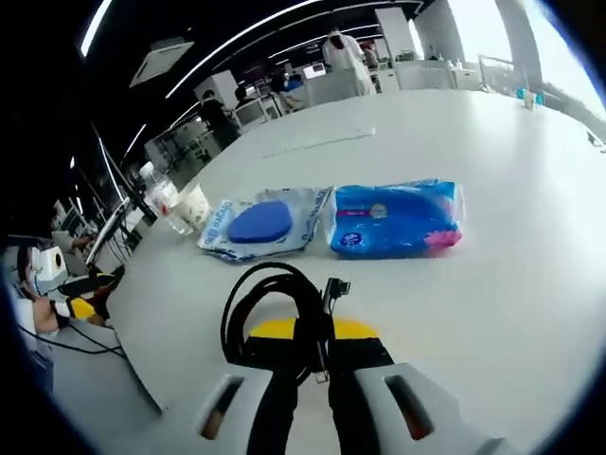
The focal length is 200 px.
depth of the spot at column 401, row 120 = 39.7cm
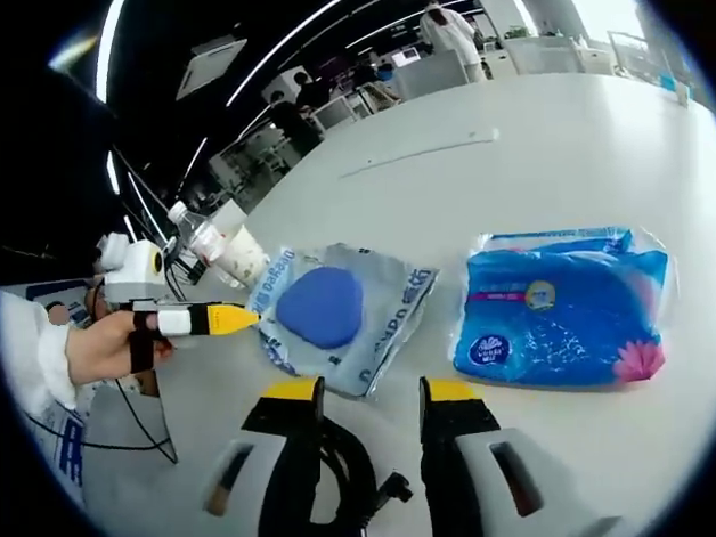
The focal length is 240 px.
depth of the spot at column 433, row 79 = 96.4cm
